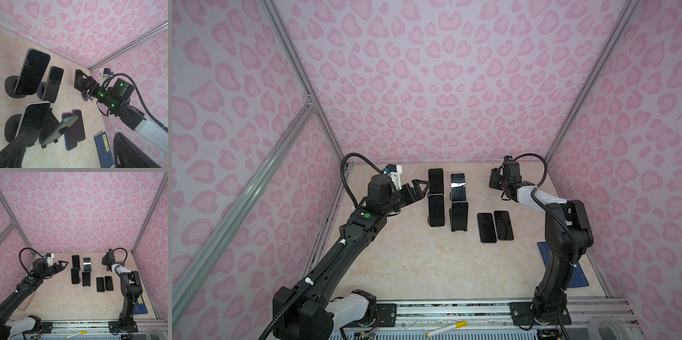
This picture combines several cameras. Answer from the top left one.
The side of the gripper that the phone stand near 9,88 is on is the left.
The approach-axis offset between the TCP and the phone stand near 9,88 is 0.226m.
